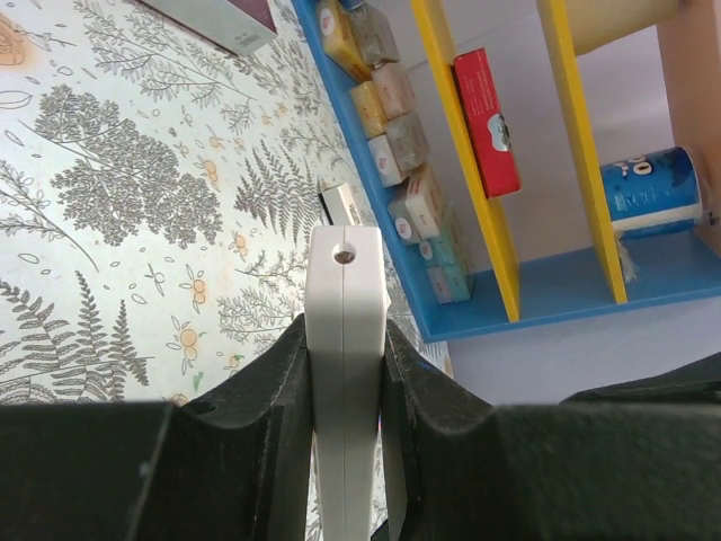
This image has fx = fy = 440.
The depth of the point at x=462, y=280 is 707 millimeters.
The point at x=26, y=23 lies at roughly 229 millimeters from the camera.
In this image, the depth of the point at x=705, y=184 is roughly 516 millimeters.
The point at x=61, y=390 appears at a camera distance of 204 millimeters.
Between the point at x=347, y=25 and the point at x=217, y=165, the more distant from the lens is the point at x=347, y=25.
